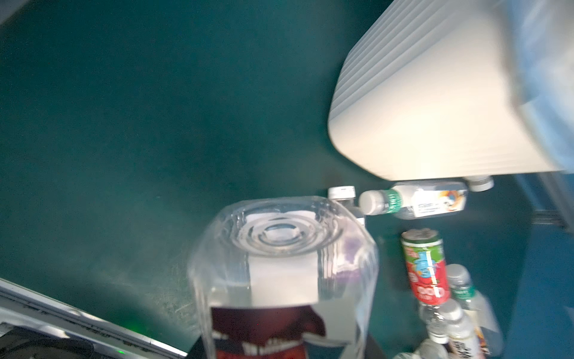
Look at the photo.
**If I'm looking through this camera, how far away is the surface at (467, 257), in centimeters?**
48.1 centimeters

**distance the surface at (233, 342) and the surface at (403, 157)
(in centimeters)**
30.3 centimeters

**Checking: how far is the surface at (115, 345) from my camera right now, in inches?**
8.8 inches

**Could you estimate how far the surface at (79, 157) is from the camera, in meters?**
0.212 meters

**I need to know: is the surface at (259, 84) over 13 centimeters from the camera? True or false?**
true

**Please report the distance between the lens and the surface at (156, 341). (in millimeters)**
237 millimeters

